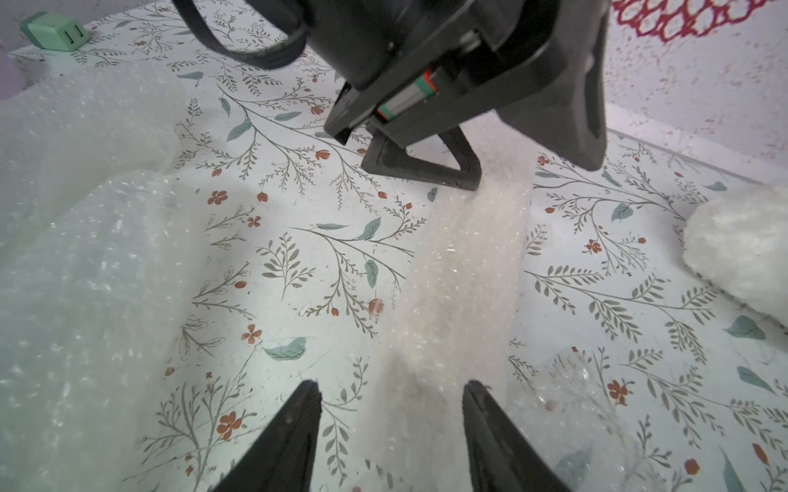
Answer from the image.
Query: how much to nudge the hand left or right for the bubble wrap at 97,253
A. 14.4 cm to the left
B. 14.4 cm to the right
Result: A
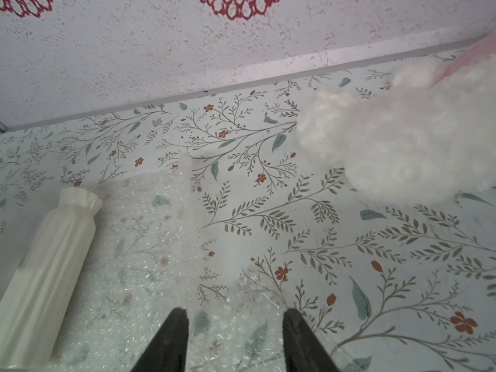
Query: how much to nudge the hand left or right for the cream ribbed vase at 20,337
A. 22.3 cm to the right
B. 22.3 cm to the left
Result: B
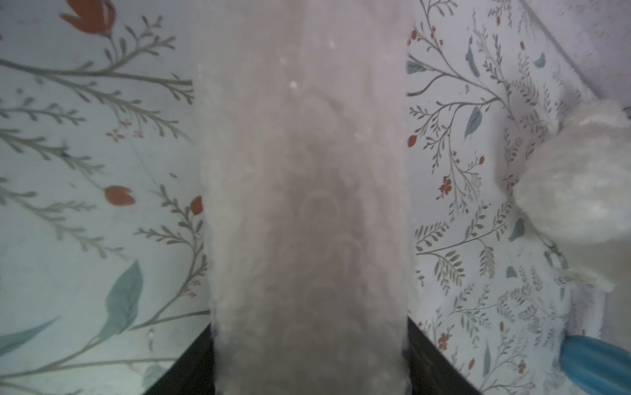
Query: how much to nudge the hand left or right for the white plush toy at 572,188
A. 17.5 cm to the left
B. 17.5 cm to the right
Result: B
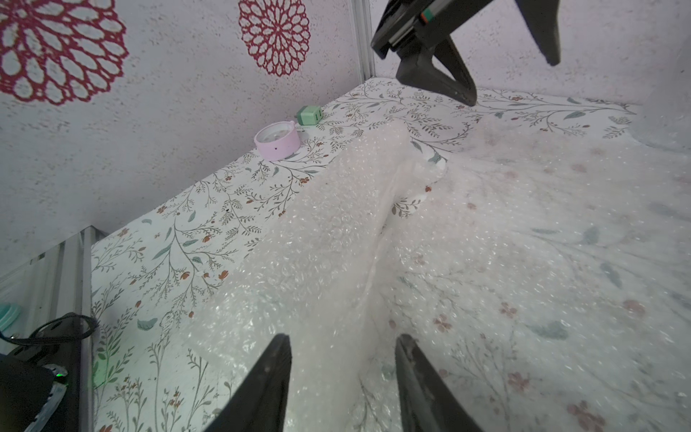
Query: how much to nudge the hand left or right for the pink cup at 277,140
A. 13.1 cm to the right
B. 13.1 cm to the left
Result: B
